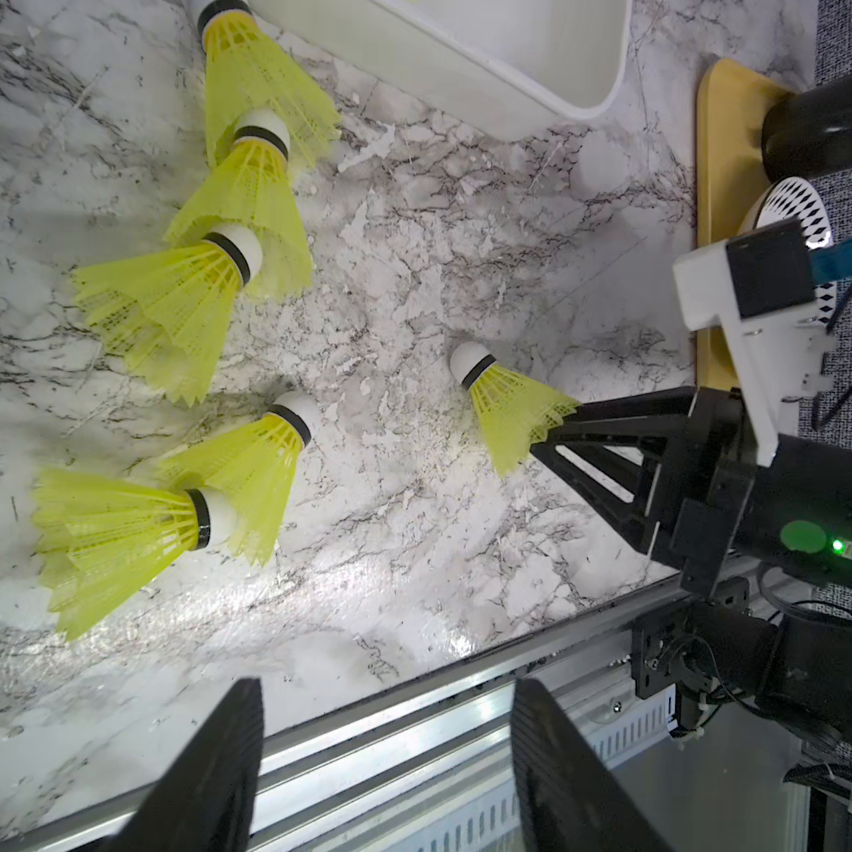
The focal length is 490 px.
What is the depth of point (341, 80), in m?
0.272
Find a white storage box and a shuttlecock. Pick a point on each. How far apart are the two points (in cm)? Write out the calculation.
White storage box: pixel (533, 31), depth ≈ 34.0 cm
Shuttlecock: pixel (519, 405), depth ≈ 29.0 cm
Difference in the image plane ≈ 24.5 cm
Depth difference = 34.0 - 29.0 = 5.0 cm
Distance = sqrt(difference in the image plane^2 + depth difference^2) = sqrt(24.5^2 + 5.0^2) = 25.0 cm
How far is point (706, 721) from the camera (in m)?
0.510
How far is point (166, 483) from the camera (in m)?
0.221
